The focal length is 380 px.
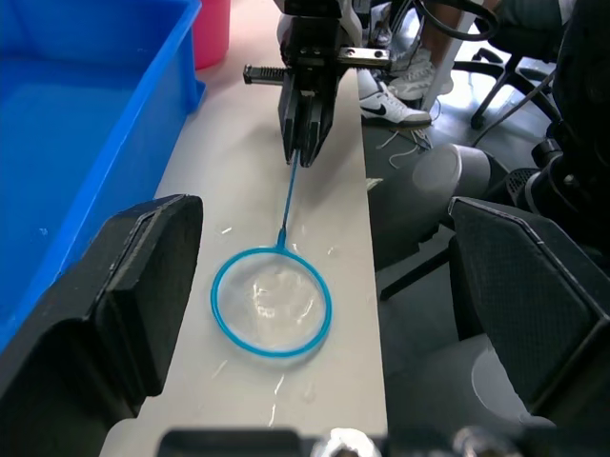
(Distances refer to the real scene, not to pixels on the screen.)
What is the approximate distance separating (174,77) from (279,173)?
103 mm

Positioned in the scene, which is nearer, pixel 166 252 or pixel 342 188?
pixel 166 252

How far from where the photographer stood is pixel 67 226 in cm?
15.2

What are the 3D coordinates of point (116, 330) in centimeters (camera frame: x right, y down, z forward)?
(-3.0, 1.6, 5.9)

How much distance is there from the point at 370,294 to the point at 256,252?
0.263 ft

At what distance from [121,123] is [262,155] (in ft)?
0.441

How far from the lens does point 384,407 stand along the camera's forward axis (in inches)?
8.01

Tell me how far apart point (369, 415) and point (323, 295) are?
0.075 metres

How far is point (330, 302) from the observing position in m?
0.234

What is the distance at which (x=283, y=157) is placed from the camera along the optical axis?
1.040 feet

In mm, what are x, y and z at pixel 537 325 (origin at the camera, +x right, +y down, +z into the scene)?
(42, 17, 66)

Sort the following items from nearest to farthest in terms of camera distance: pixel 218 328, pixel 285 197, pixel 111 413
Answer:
pixel 111 413 < pixel 218 328 < pixel 285 197

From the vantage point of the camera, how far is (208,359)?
20.8cm

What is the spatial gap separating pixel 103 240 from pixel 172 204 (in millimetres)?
17

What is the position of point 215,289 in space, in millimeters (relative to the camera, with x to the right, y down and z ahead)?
(-54, 37, 228)

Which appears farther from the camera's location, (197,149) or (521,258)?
(197,149)

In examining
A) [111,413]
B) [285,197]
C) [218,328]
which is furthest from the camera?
[285,197]

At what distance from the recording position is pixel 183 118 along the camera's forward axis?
0.307 m

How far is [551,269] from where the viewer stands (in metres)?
0.063

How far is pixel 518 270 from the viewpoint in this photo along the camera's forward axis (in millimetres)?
70

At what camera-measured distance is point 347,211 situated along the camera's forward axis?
295mm

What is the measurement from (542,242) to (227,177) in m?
0.253

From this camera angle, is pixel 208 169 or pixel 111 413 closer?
pixel 111 413
